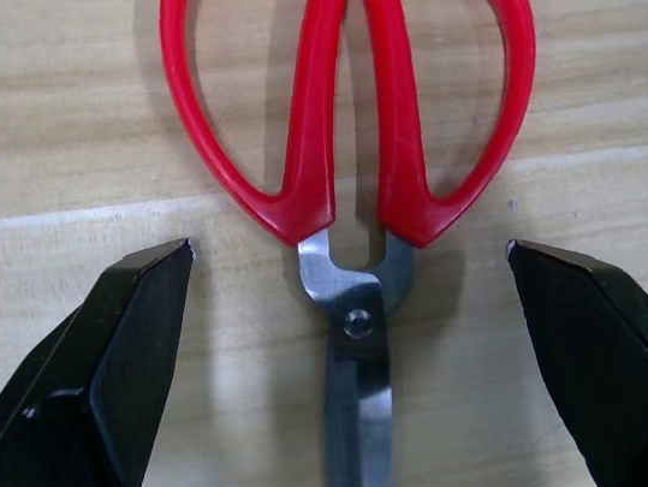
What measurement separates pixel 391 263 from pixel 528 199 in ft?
0.135

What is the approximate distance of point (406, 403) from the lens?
11.0cm

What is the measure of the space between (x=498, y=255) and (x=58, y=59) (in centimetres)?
11.6

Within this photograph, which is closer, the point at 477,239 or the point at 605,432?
the point at 605,432

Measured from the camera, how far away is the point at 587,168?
0.398ft

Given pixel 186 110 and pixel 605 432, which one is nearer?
pixel 605 432

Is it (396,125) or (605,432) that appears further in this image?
(396,125)

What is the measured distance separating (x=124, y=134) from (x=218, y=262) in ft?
0.123

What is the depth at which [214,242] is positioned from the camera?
0.362 ft

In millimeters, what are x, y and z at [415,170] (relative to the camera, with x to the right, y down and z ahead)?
(21, -17, 107)

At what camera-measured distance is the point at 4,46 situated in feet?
0.353

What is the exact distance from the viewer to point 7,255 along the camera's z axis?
0.346ft

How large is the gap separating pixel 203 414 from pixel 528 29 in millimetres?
120

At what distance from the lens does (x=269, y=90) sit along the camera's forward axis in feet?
0.371

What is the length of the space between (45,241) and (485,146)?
10.7 centimetres

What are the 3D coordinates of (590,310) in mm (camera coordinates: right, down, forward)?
(43, 11, 77)

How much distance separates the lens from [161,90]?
11.1cm

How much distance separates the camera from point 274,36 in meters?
0.114

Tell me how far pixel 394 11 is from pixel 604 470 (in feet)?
0.327

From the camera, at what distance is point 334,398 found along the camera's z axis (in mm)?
102

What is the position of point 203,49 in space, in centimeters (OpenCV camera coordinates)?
(-2.9, -4.7, 11.2)
